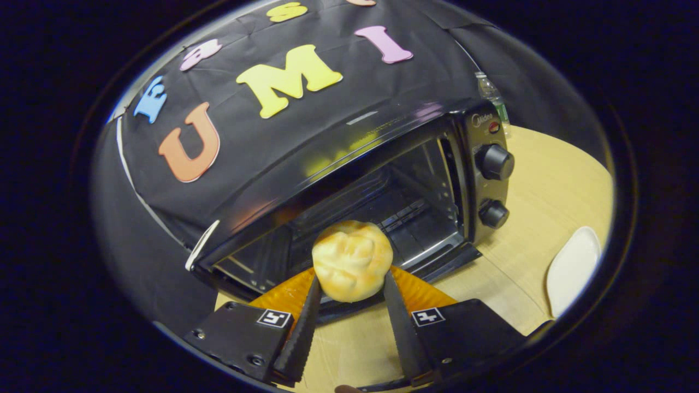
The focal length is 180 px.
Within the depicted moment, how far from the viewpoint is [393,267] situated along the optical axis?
0.136 meters

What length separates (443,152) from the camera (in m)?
0.132

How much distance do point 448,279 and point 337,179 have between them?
0.683 feet

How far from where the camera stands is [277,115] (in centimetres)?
52.0

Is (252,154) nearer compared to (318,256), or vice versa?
(318,256)

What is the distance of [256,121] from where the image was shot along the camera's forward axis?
0.506m

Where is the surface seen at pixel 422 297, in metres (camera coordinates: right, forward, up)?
(0.044, 0.084, -0.067)

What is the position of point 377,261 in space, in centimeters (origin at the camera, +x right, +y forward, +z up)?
(2.0, 12.2, -5.2)

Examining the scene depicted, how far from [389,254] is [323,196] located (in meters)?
0.074

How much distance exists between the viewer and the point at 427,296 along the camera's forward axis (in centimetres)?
8.4

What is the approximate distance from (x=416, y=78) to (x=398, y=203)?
2.147ft

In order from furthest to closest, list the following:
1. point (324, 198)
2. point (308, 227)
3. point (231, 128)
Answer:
point (231, 128) > point (308, 227) > point (324, 198)

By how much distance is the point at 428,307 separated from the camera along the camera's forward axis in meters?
0.071

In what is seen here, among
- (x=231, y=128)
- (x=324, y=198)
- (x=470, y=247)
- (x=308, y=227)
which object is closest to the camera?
(x=324, y=198)

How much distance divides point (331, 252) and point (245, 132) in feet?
2.056

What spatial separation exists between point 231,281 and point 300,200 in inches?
5.52

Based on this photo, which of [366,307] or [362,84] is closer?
[366,307]

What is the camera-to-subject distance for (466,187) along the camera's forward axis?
0.450 feet

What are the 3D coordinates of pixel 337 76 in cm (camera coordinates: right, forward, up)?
(-5.0, 49.8, 53.3)

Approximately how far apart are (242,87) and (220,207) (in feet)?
1.813

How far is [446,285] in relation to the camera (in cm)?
17.6

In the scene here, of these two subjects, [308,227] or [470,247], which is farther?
[308,227]

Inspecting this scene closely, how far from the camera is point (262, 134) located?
1.735ft
